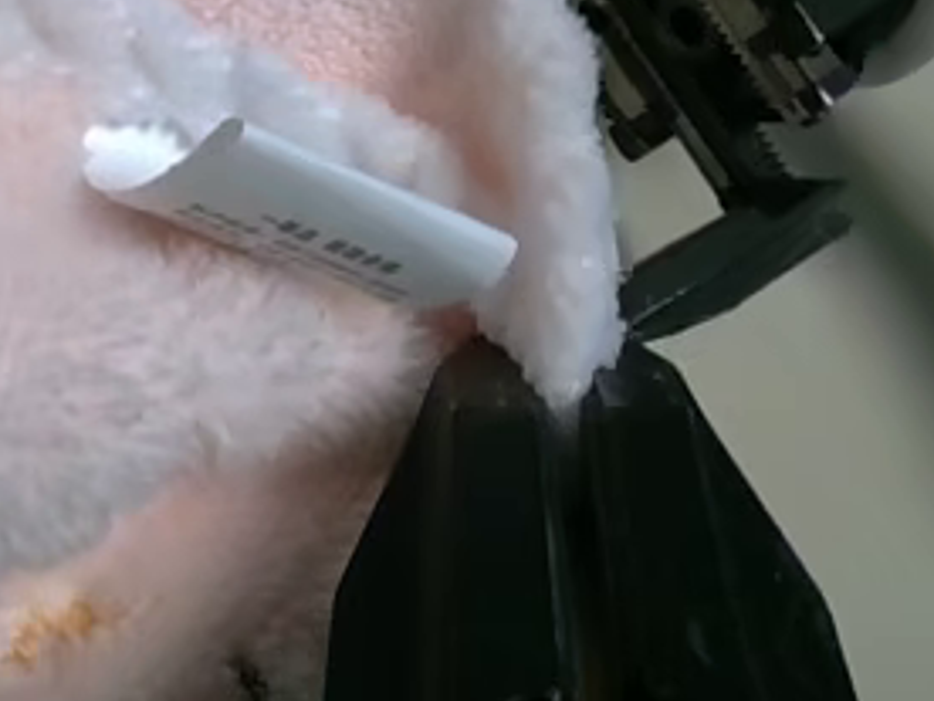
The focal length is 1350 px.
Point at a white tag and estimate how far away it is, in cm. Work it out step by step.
Pixel: (299, 204)
Endpoints: (96, 125), (489, 291)
Span in the image = √((489 − 96)² + (291 − 125)²) = 427 px
Real span ≈ 5.1 cm
Depth = focal length × real span / span in the image = 1350 × 5.1 / 427 = 16.1 cm
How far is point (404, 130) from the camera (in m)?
0.168
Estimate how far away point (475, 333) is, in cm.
16.5
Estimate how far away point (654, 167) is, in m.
0.345
